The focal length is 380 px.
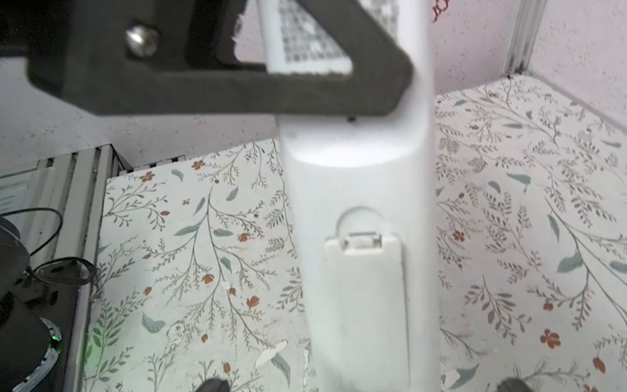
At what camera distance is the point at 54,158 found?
23.04 inches

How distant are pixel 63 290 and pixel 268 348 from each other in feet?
0.692

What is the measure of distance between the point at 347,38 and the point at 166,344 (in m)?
0.337

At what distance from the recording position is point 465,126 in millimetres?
547

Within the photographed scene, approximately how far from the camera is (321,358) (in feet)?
0.456

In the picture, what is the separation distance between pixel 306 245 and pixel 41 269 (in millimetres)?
404

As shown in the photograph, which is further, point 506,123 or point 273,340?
point 506,123

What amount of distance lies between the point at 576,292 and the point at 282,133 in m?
0.360

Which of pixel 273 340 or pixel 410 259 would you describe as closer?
pixel 410 259

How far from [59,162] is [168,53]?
1.856 ft

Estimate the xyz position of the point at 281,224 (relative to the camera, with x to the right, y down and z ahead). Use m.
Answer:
(-0.034, 0.031, 0.445)

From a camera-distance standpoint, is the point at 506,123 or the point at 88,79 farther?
the point at 506,123

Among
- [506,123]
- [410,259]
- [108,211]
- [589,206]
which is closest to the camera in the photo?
[410,259]

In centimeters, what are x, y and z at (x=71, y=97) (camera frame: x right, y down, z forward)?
(-5.7, -2.2, 9.8)

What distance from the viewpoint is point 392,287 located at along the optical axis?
0.121 meters

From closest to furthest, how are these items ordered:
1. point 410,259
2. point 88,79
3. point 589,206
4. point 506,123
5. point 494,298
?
point 88,79
point 410,259
point 494,298
point 589,206
point 506,123

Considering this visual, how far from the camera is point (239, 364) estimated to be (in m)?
0.335

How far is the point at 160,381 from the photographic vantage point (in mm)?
335

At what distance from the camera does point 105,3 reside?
8.9 cm

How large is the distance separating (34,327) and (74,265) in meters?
0.093

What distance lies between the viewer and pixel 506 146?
50.3 centimetres

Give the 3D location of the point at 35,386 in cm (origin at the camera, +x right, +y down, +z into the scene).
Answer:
(-21.6, 14.1, 33.6)

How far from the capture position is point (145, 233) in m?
0.457
